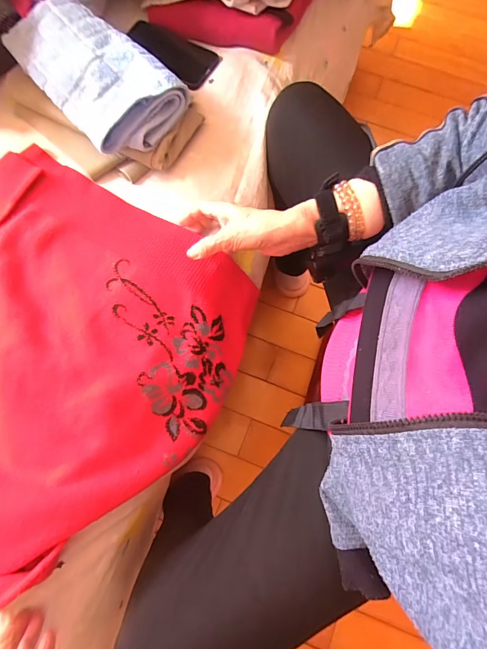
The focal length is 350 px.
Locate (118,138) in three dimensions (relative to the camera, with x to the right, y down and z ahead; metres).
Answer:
(-0.166, -0.247, 0.470)

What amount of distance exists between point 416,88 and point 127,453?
4.303 feet

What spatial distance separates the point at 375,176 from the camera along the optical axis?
14.15 inches

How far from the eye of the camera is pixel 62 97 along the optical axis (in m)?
0.492

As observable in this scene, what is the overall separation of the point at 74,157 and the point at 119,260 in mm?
179

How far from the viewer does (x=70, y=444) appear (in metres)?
0.387

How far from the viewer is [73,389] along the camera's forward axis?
0.408 meters

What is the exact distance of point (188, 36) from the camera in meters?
0.588

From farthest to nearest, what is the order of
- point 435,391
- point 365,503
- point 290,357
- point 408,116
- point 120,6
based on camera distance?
point 408,116
point 290,357
point 120,6
point 365,503
point 435,391

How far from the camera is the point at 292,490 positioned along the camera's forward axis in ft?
1.277

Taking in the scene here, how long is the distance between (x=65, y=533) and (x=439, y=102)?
1.410 meters

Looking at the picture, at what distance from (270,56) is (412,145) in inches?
14.18

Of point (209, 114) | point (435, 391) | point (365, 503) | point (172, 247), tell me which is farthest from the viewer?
point (209, 114)

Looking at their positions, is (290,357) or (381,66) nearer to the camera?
(290,357)

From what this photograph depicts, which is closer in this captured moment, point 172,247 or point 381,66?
point 172,247

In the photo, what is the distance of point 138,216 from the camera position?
0.494 m

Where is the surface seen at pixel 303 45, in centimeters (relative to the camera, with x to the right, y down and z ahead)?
(10.3, -47.9, 60.3)

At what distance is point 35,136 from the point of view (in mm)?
526

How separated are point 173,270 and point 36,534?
32.1 centimetres

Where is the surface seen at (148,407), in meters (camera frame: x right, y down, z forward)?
(-0.115, 0.101, 0.427)

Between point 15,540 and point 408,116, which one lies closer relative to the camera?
point 15,540

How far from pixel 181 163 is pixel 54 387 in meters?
0.344

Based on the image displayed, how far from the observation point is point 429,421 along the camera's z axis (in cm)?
19.8
